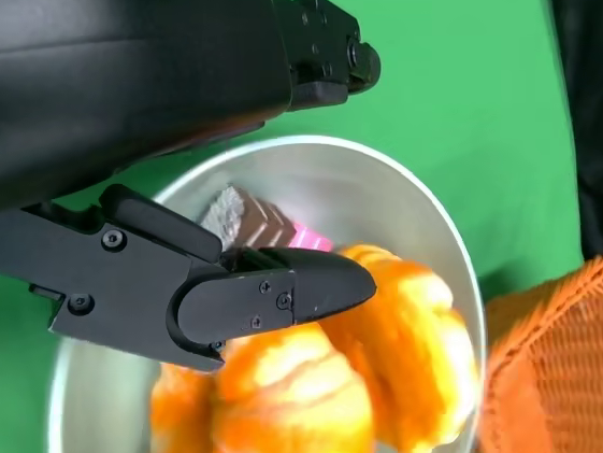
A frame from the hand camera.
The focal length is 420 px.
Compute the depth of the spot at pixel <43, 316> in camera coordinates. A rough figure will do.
Looks like 0.21m.
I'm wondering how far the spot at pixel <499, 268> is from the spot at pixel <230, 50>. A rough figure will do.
Approximately 0.36m.
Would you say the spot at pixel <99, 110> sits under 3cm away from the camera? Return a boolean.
false
